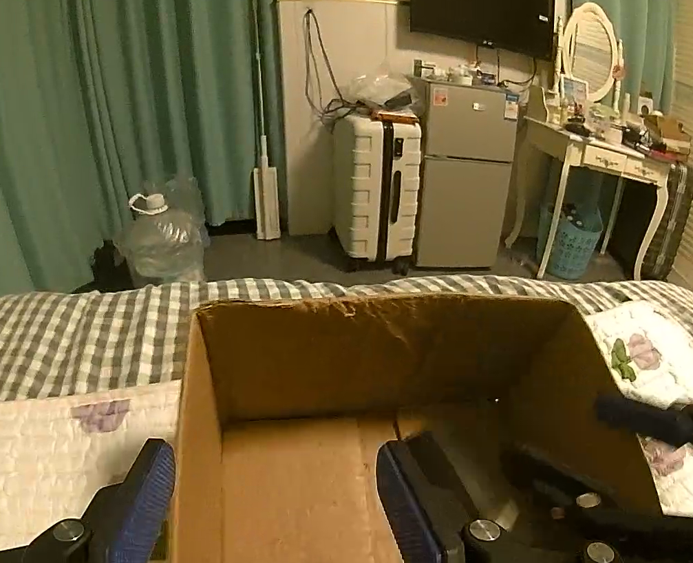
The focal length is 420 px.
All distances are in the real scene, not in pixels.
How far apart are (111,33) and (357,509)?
205.3cm

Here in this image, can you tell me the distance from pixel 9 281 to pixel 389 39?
1749 millimetres

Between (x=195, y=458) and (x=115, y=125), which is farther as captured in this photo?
(x=115, y=125)

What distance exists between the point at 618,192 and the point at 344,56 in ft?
5.136

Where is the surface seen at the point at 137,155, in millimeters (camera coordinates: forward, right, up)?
(1777, -955, 630)

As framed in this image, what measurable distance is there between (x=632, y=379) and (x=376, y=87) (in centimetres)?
144.2

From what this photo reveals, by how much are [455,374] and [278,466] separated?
0.122 metres

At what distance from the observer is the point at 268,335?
0.193m

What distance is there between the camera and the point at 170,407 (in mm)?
253

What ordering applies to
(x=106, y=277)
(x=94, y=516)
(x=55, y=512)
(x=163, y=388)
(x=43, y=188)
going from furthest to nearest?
(x=106, y=277)
(x=43, y=188)
(x=163, y=388)
(x=55, y=512)
(x=94, y=516)

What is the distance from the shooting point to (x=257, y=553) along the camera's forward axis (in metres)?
0.194

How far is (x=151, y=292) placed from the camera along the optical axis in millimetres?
360

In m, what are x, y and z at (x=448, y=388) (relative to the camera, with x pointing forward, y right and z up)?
(0.266, 0.068, -0.067)

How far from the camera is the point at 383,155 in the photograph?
59.26 inches

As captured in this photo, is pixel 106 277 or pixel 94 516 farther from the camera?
pixel 106 277

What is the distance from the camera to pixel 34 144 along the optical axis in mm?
1177

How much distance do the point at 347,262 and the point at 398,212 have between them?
0.357 m

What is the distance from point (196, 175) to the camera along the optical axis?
189.3 cm

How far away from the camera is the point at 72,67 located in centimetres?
142.5

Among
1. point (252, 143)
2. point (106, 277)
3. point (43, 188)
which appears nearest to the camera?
point (43, 188)

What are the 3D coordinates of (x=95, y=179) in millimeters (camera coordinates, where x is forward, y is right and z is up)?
(1709, -1148, 519)

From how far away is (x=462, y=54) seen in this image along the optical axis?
5.560ft

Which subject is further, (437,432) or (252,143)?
(252,143)
